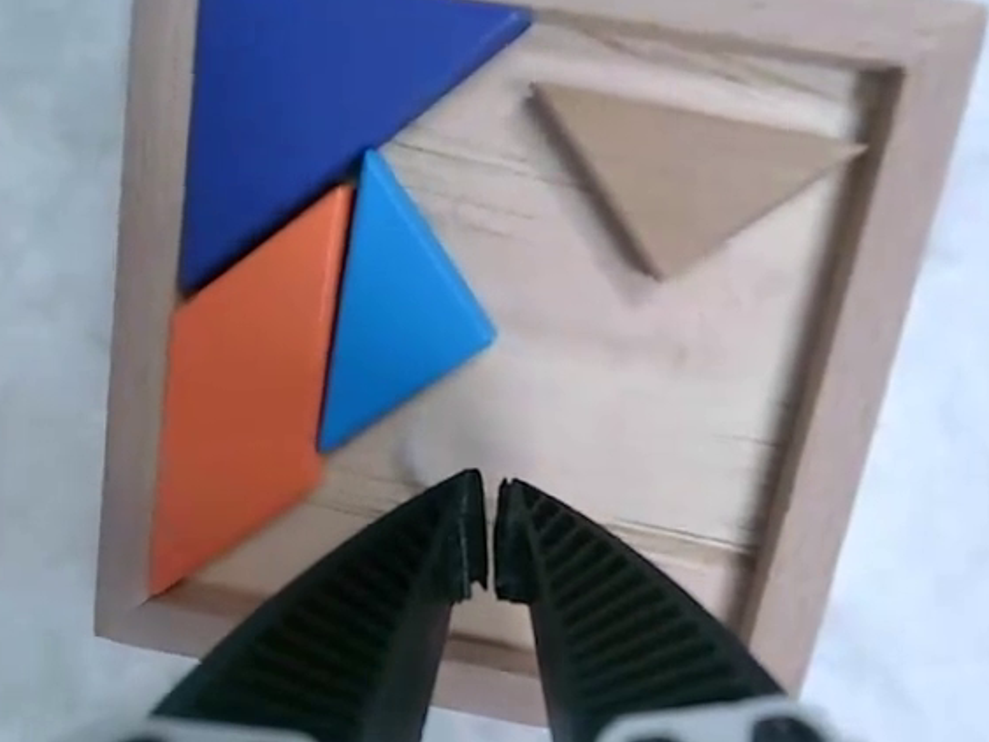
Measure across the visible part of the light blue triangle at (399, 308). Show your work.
Real size ≈ 2.4 cm
Edges: (339, 299), (488, 322)
Size in the image = sqrt((488 - 339)^2 + (322 - 299)^2) = 151 px
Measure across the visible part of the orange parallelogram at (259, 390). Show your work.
Real size ≈ 2.7 cm
Edges: (165, 380), (322, 398)
Size in the image = sqrt((322 - 165)^2 + (398 - 380)^2) = 158 px
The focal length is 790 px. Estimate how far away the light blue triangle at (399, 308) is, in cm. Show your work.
Distance from the camera = focal length * real size / size in the image = 790 * 2.4 / 151 = 12.6 cm
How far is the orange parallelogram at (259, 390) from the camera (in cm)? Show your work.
Distance from the camera = focal length * real size / size in the image = 790 * 2.7 / 158 = 13.5 cm
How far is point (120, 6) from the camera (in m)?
0.123
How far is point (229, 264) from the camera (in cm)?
13.0
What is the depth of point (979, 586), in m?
0.137
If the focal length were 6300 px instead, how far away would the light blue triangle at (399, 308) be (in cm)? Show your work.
Distance from the camera = focal length * real size / size in the image = 6300 * 2.4 / 151 = 100.1 cm
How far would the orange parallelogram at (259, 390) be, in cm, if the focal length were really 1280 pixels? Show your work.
Distance from the camera = focal length * real size / size in the image = 1280 * 2.7 / 158 = 21.9 cm
